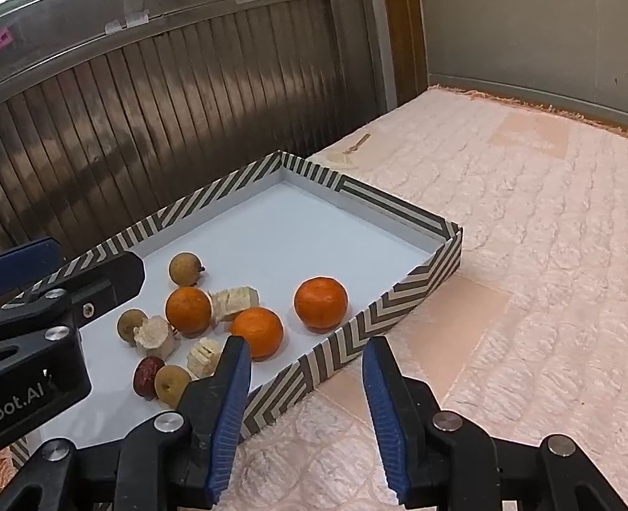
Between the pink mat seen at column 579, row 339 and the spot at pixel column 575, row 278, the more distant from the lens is the spot at pixel column 575, row 278.
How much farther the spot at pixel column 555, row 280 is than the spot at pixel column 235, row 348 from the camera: 13.5 centimeters.
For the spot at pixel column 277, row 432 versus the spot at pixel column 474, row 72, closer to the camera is the spot at pixel column 277, row 432.
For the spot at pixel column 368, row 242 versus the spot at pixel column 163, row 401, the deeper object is the spot at pixel column 368, row 242.
